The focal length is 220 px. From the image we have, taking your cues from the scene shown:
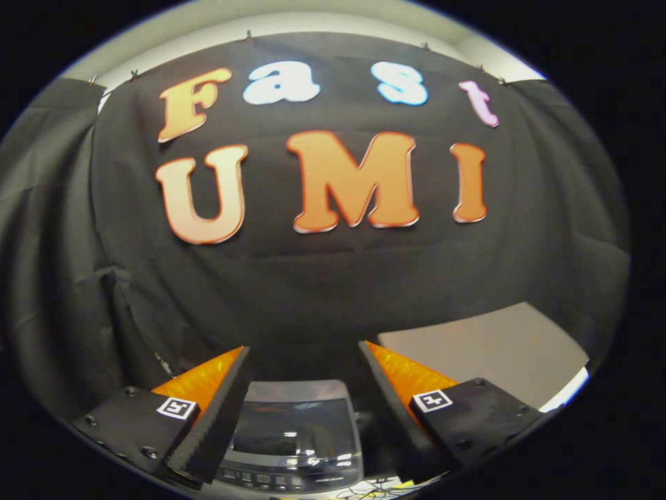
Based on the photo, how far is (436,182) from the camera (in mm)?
575

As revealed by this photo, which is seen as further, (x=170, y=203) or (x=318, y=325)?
(x=318, y=325)

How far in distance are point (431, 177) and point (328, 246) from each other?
381 mm

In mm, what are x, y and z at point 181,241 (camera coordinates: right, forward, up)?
(-460, 571, 33)

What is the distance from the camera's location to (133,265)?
53.1cm

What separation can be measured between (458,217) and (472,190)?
12.0cm

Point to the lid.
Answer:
(293,425)

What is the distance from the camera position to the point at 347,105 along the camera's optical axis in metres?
0.497

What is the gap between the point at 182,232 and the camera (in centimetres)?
55.4

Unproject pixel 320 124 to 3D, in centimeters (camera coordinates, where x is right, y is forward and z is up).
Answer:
(-1.9, 50.6, 38.2)

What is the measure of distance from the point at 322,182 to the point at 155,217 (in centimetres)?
53.4

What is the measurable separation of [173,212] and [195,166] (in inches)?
6.92

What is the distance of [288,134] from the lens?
0.507 meters

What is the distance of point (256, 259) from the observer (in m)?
0.600

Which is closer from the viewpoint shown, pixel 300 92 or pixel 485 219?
pixel 300 92

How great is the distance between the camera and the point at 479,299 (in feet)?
2.342

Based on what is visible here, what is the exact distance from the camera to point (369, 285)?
64.9cm
